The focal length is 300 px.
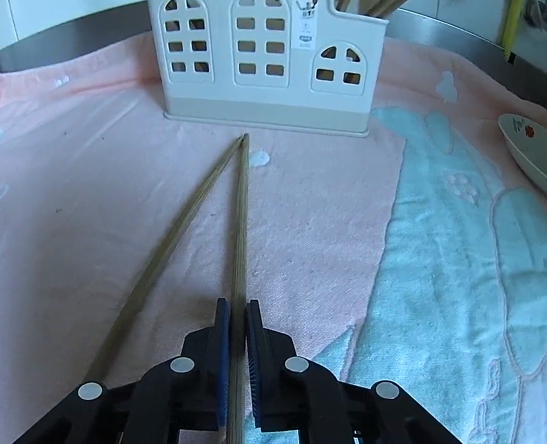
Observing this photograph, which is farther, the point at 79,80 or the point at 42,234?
the point at 79,80

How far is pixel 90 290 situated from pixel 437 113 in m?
0.391

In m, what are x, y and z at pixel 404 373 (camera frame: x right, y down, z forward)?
(0.061, 0.066, 0.111)

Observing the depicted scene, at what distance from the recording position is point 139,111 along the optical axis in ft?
0.881

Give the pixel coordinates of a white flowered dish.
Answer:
(546,162)

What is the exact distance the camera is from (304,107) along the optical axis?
0.753 ft

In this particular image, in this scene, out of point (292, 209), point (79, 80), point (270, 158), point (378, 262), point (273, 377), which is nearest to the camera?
point (273, 377)

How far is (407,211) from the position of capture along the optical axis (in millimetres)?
183

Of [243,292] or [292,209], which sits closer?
[243,292]

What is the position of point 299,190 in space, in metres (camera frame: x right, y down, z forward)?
(0.017, -0.020, 0.189)

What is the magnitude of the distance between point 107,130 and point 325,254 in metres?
0.229

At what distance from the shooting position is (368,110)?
231mm

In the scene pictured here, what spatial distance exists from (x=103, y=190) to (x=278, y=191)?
12.2 cm

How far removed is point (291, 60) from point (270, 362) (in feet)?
0.674

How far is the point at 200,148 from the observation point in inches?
8.63

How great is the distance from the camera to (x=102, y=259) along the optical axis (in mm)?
143

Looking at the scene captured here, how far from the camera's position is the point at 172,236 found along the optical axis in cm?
15.7

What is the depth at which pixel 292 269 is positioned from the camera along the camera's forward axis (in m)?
0.147
